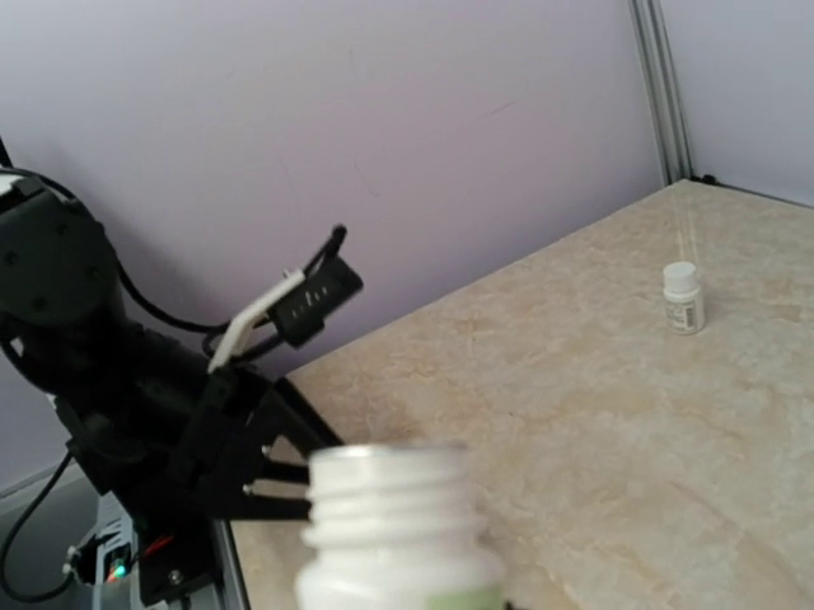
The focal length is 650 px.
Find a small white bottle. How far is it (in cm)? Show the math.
Location: (682, 286)
Edges: (680, 261), (687, 335)
Apparent span = √((687 − 680)² + (335 − 261)²) = 74 px
Physical span ≈ 6.7 cm
Distance from the camera = focal length × physical span ÷ apparent span = 650 × 6.7 ÷ 74 = 58.9 cm
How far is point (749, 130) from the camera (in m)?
0.762
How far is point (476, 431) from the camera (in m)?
0.540
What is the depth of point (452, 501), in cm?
7.8
